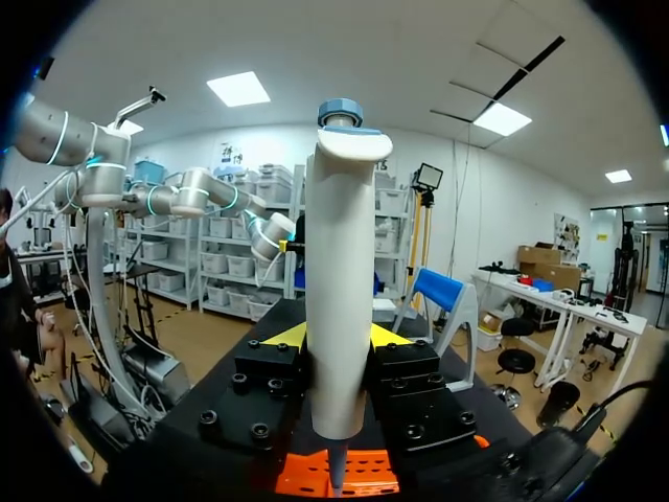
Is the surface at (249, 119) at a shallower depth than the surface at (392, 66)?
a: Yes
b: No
b

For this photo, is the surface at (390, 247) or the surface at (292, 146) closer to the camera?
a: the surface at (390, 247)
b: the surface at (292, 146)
a

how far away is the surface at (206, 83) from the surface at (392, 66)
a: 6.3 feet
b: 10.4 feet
a

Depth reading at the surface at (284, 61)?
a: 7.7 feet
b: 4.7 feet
b

